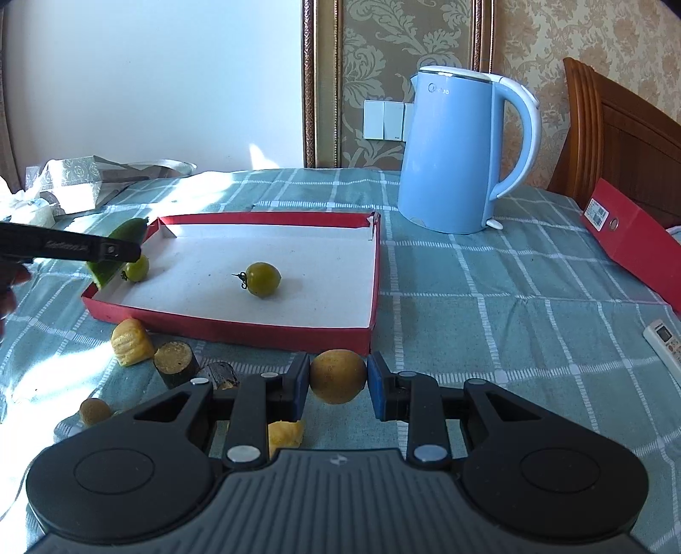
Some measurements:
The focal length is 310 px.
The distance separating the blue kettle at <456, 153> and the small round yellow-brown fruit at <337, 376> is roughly 14.3 inches.
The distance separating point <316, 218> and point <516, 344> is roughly 10.7 inches.
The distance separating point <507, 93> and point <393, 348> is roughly 13.4 inches.
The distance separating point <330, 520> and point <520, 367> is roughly 10.5 inches.
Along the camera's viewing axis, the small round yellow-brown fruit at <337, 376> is 4.9 inches out.
